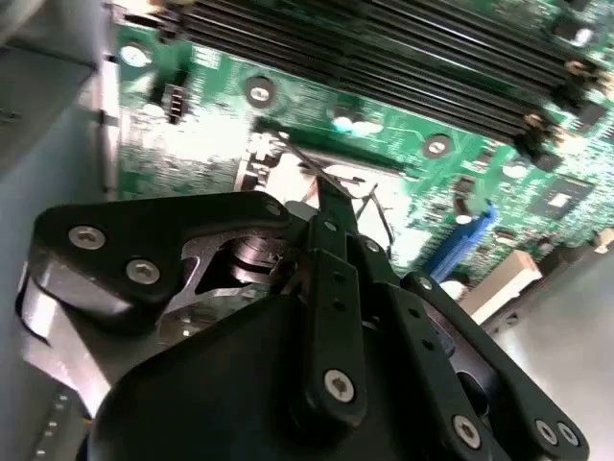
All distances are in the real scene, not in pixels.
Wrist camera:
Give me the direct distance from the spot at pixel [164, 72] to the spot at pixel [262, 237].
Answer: 0.070 m.
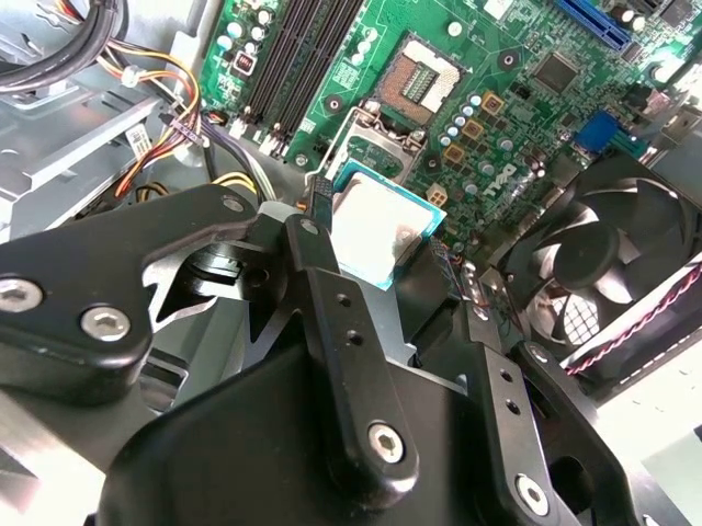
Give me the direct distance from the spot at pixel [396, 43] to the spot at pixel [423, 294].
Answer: 0.178 m.
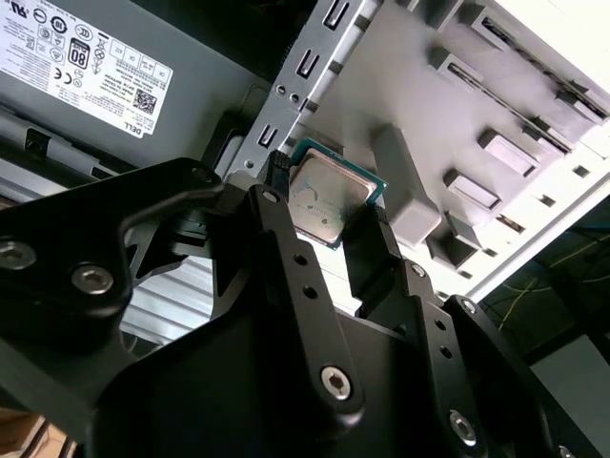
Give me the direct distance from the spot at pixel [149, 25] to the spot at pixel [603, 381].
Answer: 1.972 m.
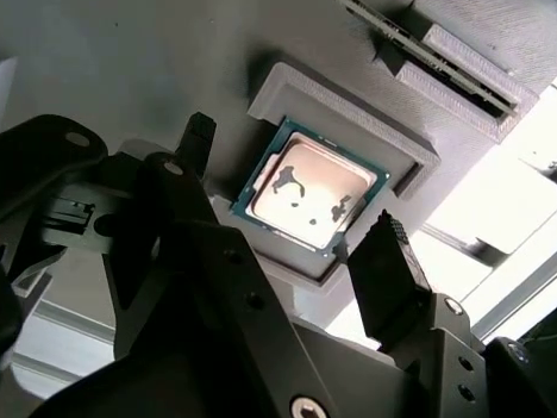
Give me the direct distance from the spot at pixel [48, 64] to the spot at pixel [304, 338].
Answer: 0.115 m.
